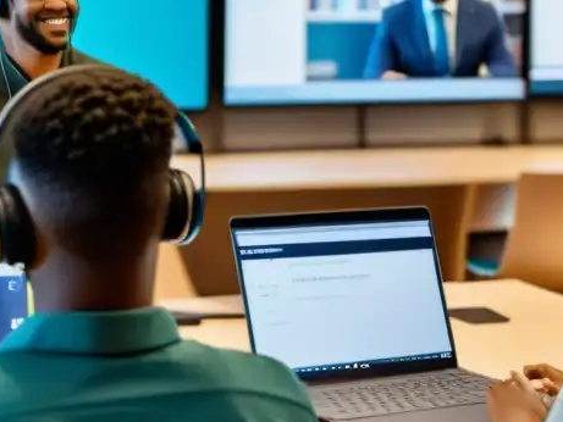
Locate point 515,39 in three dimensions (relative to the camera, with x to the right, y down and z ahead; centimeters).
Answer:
(102, -75, 623)

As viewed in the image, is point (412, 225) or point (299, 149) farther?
point (299, 149)

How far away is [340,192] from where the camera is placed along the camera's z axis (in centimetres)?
574

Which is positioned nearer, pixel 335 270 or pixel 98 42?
pixel 335 270

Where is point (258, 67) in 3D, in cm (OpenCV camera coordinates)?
(-9, -59, 582)

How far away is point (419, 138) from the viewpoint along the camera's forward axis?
641cm

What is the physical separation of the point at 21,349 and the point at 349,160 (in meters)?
4.61

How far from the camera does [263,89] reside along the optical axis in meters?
5.84

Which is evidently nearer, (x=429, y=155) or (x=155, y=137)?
(x=155, y=137)

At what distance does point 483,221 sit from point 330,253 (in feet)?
11.4

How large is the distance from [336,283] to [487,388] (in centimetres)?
30

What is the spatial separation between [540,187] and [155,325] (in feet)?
12.8

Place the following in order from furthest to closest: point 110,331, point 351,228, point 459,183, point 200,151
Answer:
point 459,183
point 351,228
point 200,151
point 110,331

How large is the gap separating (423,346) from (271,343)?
0.30 meters

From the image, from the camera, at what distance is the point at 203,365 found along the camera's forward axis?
1.35 meters

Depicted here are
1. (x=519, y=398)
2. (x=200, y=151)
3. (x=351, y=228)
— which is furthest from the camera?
(x=351, y=228)

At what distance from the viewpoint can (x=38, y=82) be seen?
137cm

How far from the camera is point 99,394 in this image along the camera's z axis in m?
1.28

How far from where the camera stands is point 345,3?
5.91 m

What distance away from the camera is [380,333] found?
244cm

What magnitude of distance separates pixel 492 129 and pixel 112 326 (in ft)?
17.6

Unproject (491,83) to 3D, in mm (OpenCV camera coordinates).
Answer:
(912, -557, 6210)

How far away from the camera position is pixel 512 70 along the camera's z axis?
6.23 metres
